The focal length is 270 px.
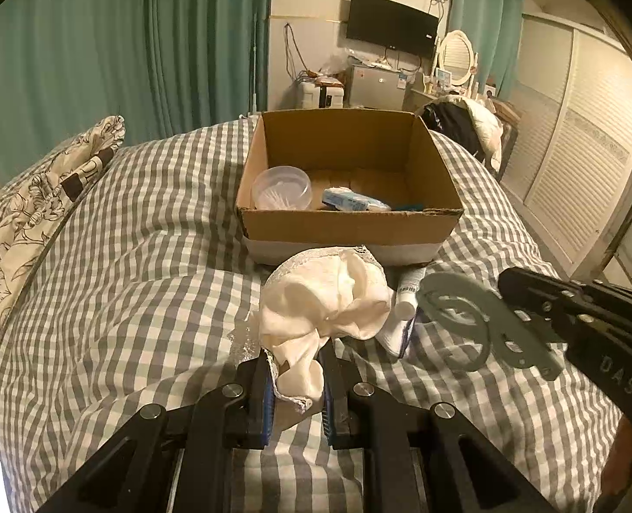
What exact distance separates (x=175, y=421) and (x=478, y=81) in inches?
107.95

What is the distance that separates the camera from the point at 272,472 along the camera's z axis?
0.110 meters

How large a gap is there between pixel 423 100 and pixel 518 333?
2065 mm

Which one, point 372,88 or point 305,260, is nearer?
point 305,260

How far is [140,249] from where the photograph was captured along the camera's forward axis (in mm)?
258

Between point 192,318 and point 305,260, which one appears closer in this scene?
point 305,260

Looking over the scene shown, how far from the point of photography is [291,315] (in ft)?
0.319

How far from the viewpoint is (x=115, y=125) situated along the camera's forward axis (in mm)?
368

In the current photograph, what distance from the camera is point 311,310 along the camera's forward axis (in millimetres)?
97

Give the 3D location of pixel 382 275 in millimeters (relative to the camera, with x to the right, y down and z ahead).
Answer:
(29, 8, 117)

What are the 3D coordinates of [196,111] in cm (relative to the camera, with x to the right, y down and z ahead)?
(-92.6, -118.5, 177.4)

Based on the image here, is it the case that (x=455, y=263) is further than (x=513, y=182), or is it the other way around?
(x=513, y=182)

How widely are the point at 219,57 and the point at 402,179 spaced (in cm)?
195.2

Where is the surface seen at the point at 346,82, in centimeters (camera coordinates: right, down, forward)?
(23.1, -118.1, 153.6)

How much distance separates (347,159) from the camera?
0.388 meters

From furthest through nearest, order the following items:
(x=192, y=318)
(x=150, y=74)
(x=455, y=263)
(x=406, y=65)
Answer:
(x=406, y=65), (x=150, y=74), (x=455, y=263), (x=192, y=318)

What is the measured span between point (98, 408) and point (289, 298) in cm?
16.0

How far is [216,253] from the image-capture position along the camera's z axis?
27.5 cm

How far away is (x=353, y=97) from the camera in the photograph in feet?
5.053

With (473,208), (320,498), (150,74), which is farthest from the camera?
(150,74)

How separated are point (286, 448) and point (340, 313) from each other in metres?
0.100

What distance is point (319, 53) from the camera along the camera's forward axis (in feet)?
5.204

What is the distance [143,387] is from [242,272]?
6.41 inches
